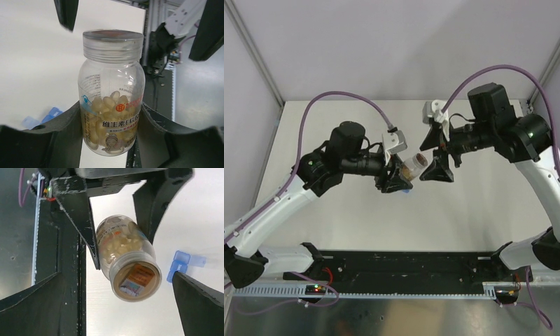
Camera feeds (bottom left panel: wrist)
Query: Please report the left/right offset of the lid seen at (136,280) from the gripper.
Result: Right by 0.013 m
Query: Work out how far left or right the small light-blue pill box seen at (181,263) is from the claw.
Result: Right by 0.159 m
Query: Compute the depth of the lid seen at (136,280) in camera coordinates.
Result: 0.150 m
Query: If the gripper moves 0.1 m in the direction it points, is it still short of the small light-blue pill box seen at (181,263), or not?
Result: Yes
